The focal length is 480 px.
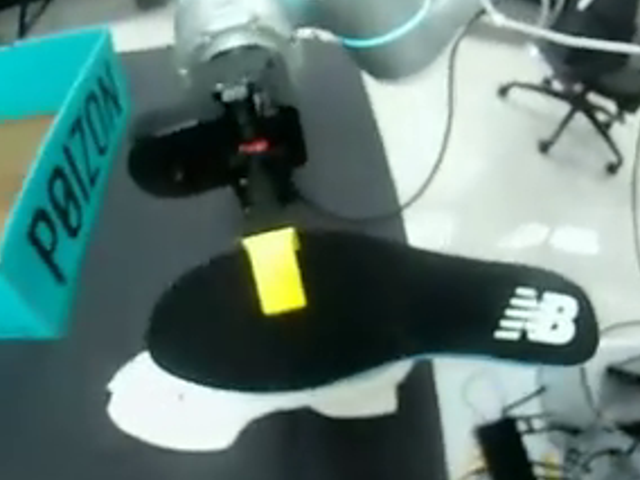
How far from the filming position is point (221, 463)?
0.407 meters

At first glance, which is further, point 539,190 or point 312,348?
point 539,190

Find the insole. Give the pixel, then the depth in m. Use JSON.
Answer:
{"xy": [388, 309], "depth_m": 0.232}

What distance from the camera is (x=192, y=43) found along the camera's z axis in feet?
1.074

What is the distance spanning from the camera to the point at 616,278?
1577mm

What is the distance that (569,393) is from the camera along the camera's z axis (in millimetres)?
995

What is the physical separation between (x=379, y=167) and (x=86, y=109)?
1.285 feet

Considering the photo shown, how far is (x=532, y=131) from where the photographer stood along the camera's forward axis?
2.008 m

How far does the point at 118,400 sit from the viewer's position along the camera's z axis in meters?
0.383

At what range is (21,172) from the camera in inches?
23.70

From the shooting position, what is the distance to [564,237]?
5.414 feet

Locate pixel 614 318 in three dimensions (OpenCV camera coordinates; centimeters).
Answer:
(106.4, 22.7, 146.6)

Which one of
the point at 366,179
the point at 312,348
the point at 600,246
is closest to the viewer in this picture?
the point at 312,348

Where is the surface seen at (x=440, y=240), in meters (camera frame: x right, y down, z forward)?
(0.404, -0.009, 1.572)

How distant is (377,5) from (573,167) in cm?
188.8

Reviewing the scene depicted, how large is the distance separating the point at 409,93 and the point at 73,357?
1.900 m

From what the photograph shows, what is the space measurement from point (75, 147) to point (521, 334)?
19.51 inches

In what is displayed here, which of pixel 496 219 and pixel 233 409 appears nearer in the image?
pixel 233 409
